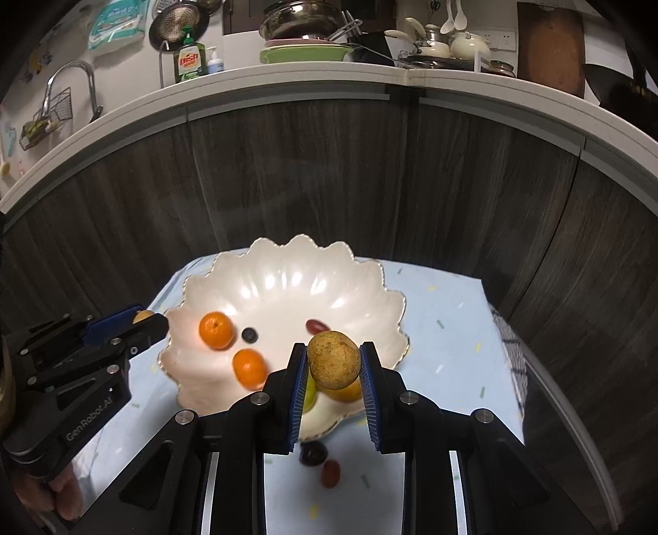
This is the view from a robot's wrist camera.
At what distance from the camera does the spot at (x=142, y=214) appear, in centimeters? about 37.6 centimeters
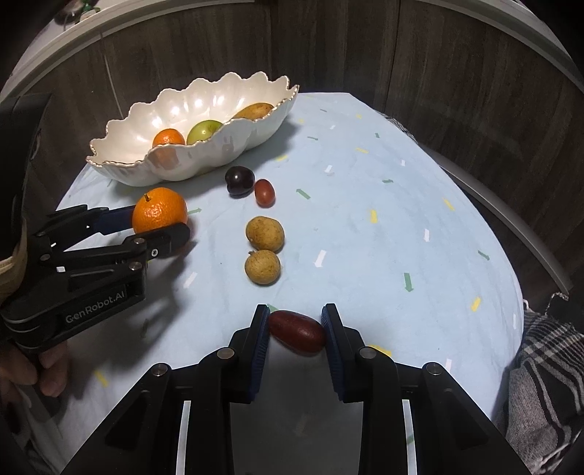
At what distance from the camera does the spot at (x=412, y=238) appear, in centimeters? about 16.6 centimeters
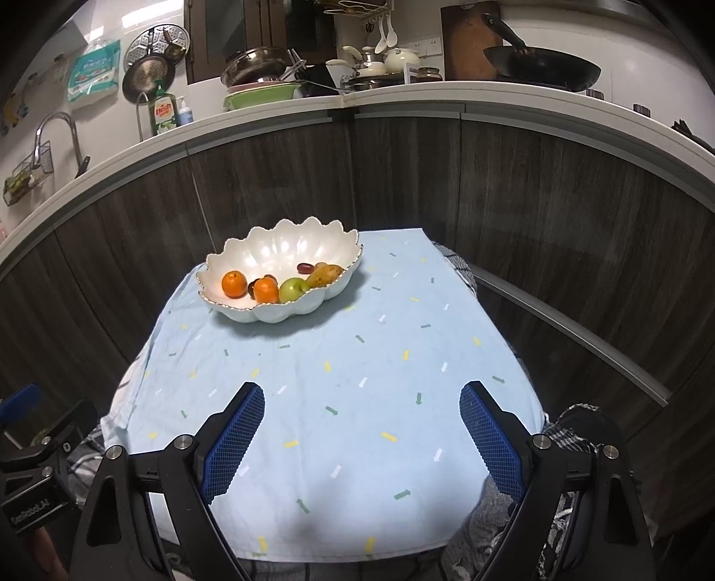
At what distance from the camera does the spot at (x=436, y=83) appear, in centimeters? about 37.1 centimeters
